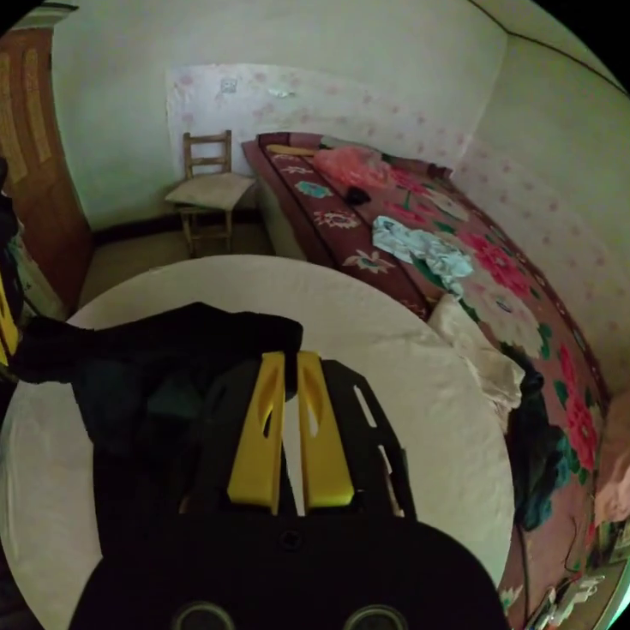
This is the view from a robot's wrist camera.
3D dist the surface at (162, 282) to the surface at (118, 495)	0.42 metres
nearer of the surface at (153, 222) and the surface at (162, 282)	the surface at (162, 282)
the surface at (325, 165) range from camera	1.21 metres
